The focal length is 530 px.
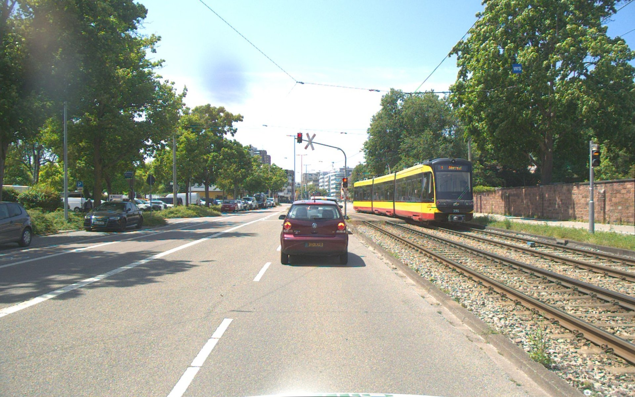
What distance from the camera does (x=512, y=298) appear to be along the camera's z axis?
28.3ft

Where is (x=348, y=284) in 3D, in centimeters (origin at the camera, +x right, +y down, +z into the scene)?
(47, 153, 956)

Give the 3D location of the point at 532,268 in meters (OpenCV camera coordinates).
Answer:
(4.62, 1.54, 11.77)

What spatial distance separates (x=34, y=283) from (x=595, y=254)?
45.4 ft

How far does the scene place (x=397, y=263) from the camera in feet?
41.1

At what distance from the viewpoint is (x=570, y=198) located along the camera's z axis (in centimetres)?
3065

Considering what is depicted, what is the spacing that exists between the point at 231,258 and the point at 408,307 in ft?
23.3

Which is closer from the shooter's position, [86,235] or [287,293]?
[287,293]

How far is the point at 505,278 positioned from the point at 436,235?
12.5 metres

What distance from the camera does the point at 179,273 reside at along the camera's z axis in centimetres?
1087

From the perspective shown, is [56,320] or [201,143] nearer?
[56,320]

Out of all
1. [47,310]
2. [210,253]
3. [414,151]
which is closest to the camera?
[47,310]

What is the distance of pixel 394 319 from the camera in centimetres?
685

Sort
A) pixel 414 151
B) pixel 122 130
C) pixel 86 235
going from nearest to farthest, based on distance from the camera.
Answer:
pixel 86 235 < pixel 122 130 < pixel 414 151

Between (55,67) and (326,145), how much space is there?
2278 cm

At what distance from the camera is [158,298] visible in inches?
320

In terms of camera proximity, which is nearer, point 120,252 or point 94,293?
point 94,293

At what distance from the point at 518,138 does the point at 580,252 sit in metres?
18.3

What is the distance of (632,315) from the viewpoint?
24.4 feet

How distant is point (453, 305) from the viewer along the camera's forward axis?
24.6 ft

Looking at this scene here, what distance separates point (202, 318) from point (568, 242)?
14899mm

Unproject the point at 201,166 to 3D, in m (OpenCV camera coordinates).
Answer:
(-11.88, -2.70, 52.24)

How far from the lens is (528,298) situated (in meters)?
8.15
